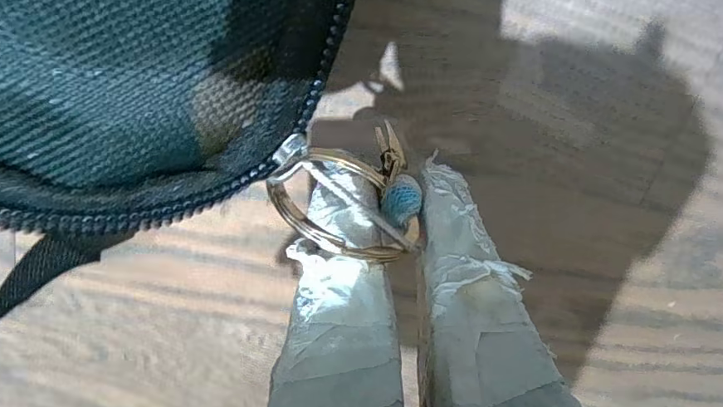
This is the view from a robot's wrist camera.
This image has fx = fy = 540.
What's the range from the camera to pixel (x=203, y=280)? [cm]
About 30.5 cm.
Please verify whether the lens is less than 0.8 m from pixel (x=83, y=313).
Yes.
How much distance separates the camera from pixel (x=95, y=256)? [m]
About 0.292 m.
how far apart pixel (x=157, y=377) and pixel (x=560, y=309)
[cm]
About 25.7 cm.
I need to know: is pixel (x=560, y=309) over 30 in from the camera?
No.
